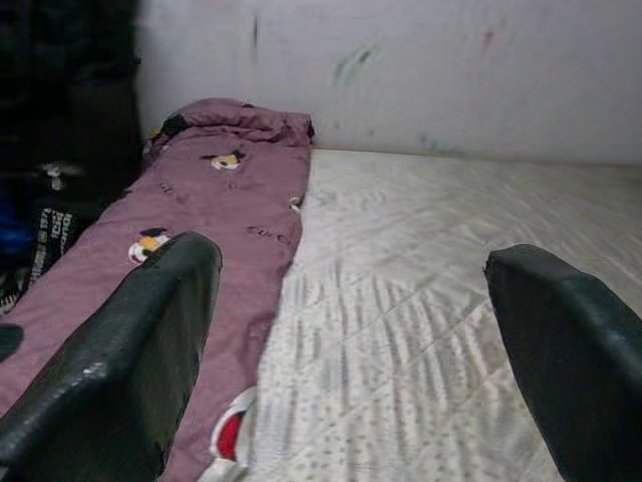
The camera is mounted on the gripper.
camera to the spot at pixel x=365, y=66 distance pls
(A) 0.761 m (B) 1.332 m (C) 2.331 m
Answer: B
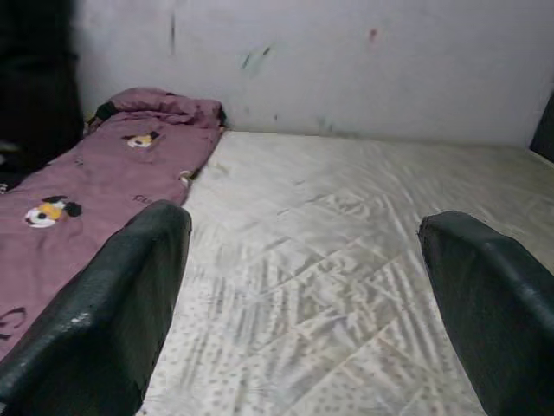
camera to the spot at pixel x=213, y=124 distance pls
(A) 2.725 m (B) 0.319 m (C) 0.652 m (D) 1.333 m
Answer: D
